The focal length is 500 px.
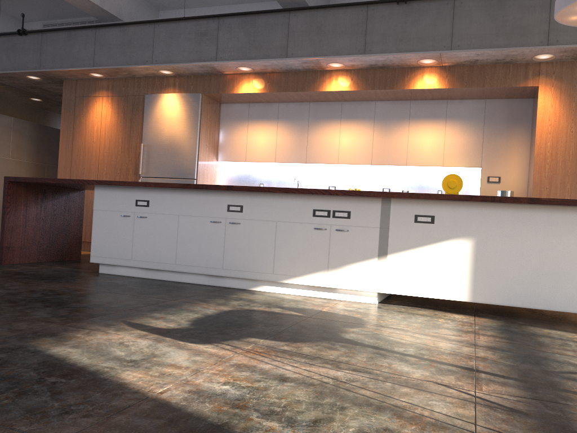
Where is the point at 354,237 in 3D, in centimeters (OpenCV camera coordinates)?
(39, 8, 433)

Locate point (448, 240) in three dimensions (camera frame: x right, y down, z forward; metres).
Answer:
(1.13, 0.11, 4.09)

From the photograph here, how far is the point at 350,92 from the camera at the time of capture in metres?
6.62

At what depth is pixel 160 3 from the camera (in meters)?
7.83

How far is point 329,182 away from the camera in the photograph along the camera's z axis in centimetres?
743

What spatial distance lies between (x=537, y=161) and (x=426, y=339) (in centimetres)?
370

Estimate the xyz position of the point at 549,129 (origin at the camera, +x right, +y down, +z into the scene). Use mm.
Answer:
(2778, -1135, 5779)

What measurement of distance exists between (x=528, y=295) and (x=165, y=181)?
17.3 ft

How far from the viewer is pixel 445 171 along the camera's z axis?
22.6ft

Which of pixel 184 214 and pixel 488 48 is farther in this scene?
pixel 488 48

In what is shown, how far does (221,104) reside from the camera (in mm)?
7745

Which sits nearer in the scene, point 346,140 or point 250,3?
point 346,140

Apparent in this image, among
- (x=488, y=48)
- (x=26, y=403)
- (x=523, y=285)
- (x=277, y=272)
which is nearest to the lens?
(x=26, y=403)

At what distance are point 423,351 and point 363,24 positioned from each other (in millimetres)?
4528

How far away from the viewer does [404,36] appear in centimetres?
584

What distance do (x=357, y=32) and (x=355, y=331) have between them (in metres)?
4.18

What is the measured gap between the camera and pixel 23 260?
5682 millimetres

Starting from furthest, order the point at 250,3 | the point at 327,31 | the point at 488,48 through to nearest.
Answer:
the point at 250,3, the point at 327,31, the point at 488,48

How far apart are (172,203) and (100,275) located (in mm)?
1060

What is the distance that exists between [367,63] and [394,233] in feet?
9.62

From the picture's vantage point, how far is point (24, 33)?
297 inches

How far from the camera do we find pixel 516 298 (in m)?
3.92

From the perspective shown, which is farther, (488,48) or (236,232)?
(488,48)
